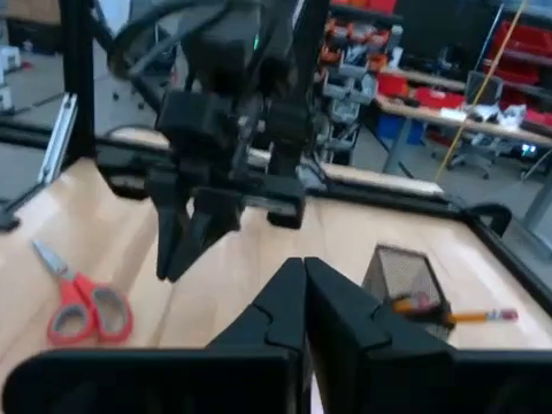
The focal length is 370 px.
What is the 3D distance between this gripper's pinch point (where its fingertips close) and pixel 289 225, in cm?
21.4

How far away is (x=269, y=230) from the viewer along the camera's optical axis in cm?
55.2

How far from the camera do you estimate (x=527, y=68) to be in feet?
12.168

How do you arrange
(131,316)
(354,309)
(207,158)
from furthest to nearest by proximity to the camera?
(131,316) → (207,158) → (354,309)

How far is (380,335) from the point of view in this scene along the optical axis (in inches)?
2.45

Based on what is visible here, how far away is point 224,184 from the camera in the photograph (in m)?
0.295

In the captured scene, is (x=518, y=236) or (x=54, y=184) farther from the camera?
(x=518, y=236)

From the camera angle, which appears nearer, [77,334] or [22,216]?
[77,334]

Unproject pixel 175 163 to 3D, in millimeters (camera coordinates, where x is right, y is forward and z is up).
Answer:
(-82, 300, 35)

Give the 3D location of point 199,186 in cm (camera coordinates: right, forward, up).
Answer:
(-6.1, 29.4, 1.6)

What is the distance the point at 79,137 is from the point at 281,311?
64.6cm

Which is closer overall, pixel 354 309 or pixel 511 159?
pixel 354 309

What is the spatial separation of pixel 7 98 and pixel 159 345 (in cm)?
313.2

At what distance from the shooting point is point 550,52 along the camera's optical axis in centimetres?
362.9

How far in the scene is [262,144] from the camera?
2.180 feet

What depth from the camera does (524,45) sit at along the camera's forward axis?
3.656m

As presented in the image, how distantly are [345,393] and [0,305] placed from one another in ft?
1.265

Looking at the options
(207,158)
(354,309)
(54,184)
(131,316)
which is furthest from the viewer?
(54,184)

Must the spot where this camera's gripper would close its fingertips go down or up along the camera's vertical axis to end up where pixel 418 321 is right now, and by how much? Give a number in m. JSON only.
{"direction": "down", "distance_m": 0.070}

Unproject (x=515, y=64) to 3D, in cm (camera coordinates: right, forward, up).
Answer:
(234.8, 370.5, 139.4)

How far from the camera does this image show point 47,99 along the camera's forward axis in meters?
2.979

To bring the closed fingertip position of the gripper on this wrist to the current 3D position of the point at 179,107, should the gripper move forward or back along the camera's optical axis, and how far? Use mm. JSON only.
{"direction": "forward", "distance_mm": 155}

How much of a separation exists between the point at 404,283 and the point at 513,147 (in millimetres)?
4114

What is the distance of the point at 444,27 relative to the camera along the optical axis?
355.6 centimetres

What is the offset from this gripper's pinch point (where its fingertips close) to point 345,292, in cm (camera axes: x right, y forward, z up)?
(0.7, -3.0, 0.1)

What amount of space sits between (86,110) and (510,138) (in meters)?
2.304

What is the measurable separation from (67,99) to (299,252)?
0.433 m
